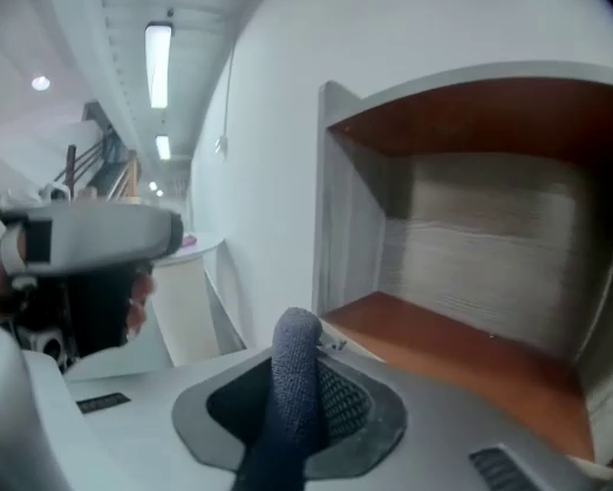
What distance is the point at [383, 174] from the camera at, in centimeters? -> It's roughly 23.3 centimeters from the lens.
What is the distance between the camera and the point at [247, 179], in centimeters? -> Roughly 69.4 centimeters.
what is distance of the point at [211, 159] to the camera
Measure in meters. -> Maybe 1.321 meters.
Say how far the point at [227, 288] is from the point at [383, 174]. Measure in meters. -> Straight line: 1.248 meters.
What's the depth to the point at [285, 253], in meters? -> Looks like 0.509 meters.
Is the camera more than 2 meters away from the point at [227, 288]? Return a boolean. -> False
